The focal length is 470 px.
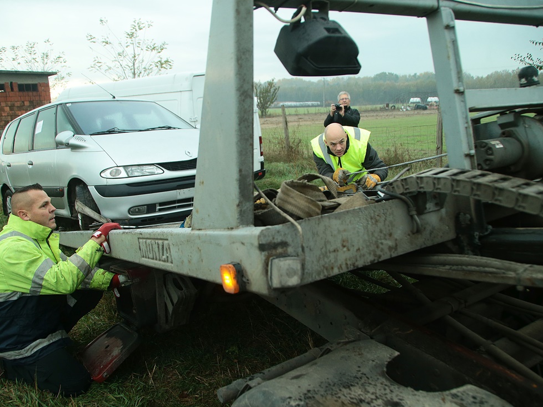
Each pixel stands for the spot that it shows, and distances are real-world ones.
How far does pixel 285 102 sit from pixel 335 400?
203 centimetres

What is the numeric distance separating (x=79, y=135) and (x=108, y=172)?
0.87 meters

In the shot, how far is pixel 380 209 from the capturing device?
181 centimetres

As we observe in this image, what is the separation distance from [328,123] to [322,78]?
2600mm

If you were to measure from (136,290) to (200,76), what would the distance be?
8.00m

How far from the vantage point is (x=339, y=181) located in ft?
10.1

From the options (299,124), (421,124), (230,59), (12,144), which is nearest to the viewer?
(230,59)

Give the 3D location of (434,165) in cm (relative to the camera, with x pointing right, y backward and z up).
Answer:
(96, -272, 22)

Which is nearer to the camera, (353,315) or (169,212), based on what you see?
(353,315)

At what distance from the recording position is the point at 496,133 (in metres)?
2.07

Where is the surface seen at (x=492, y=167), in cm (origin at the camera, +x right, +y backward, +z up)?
(91, -193, 15)

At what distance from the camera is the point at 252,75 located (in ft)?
5.46

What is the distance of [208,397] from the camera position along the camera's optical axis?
2.78 meters

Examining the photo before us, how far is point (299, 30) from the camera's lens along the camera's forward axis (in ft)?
5.55

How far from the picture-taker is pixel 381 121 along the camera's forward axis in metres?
3.25

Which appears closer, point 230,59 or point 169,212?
point 230,59

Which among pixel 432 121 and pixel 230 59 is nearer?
pixel 230 59

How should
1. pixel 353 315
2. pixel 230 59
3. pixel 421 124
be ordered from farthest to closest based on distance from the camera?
1. pixel 421 124
2. pixel 353 315
3. pixel 230 59

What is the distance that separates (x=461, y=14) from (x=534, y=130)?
0.60 meters

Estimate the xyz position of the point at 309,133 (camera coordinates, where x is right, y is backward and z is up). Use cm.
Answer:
(93, -1129, 170)

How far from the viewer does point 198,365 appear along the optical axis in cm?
313

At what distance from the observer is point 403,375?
1.95 meters

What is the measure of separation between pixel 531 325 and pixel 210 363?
1.95 metres
